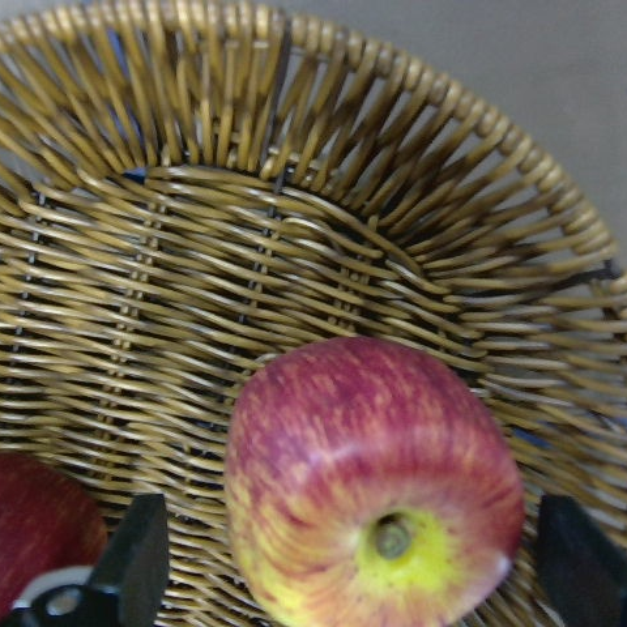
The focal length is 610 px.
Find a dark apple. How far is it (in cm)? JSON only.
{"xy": [374, 493], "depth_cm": 13.5}
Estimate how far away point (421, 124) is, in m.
0.16
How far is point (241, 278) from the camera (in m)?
0.20
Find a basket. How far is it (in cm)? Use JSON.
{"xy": [133, 199], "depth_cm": 18.8}
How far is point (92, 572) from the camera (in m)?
0.11
